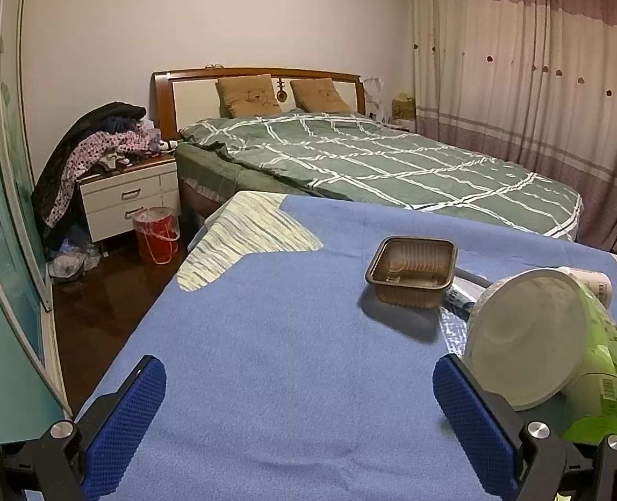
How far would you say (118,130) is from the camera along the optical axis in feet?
5.012

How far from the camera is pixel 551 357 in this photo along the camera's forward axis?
0.528ft

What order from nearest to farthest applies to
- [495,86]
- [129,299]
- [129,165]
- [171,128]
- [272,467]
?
1. [272,467]
2. [129,299]
3. [129,165]
4. [171,128]
5. [495,86]

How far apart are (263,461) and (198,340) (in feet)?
0.339

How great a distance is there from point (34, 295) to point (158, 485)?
5.043 feet

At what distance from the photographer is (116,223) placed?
5.356 feet

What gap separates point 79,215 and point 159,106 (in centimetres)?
85.8

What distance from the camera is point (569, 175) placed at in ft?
6.925

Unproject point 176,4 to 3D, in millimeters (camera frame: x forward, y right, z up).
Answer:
(1639, -859, 1689)

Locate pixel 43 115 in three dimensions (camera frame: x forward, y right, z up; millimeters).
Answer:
(1413, -1602, 869)

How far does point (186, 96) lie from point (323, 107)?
1.072 m

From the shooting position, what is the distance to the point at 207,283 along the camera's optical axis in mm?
279

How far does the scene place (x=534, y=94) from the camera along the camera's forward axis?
7.088 feet

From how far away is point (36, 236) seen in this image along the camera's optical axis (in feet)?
4.438

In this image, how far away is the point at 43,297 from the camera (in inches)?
46.59

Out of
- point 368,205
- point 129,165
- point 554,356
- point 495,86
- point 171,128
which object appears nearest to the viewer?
point 554,356

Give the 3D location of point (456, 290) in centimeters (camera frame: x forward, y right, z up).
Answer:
(27.7, 13.4, -3.5)

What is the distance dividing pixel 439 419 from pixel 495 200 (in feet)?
4.042

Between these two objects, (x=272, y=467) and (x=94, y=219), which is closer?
(x=272, y=467)

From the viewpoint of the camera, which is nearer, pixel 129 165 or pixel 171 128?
pixel 129 165

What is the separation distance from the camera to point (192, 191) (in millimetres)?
1730

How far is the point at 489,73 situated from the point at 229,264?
3.229 m

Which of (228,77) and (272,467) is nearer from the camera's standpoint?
(272,467)
